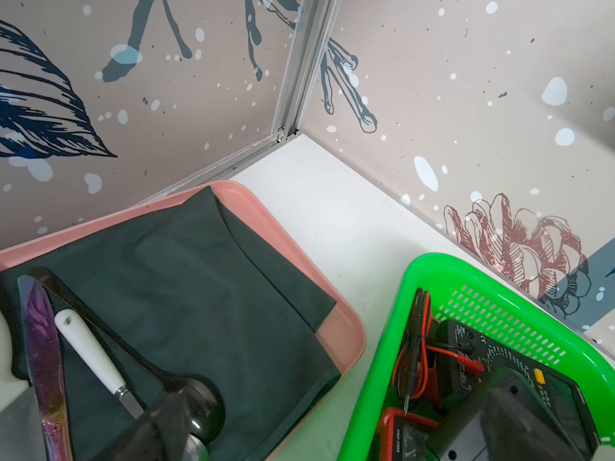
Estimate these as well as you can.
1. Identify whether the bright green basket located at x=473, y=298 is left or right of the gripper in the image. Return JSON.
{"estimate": "right"}
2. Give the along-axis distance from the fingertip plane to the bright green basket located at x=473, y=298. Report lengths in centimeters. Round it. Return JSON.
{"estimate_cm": 22}
